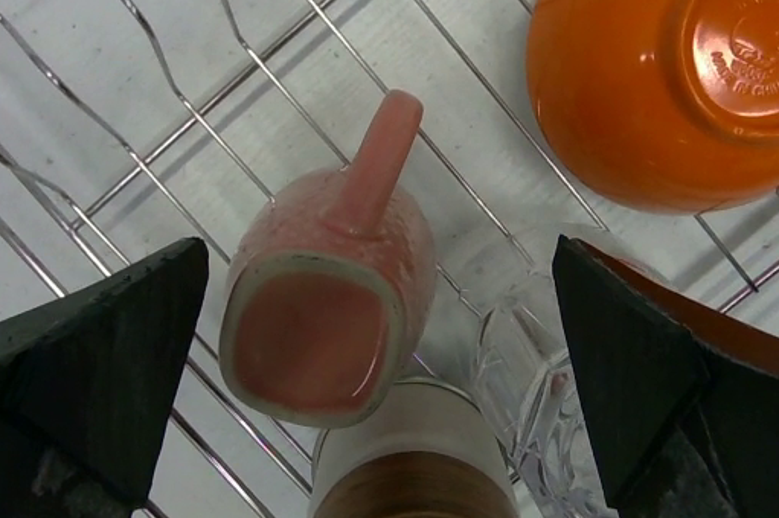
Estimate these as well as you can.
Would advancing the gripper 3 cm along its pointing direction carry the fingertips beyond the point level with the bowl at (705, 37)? No.
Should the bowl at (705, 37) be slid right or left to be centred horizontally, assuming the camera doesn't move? left
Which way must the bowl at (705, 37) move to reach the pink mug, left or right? left
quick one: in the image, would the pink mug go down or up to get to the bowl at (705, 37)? up
